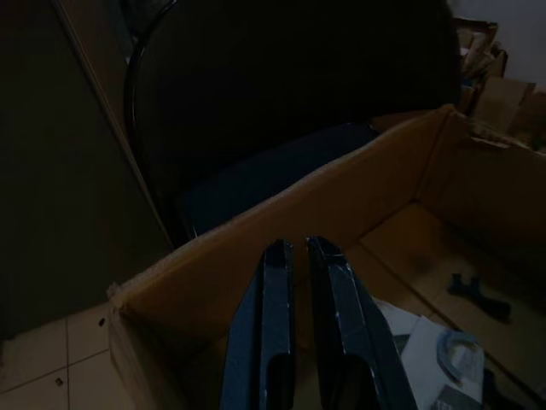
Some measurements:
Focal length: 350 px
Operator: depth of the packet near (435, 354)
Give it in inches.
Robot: roughly 15 inches
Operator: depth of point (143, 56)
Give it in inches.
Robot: roughly 13 inches
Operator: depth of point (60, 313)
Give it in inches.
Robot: roughly 35 inches
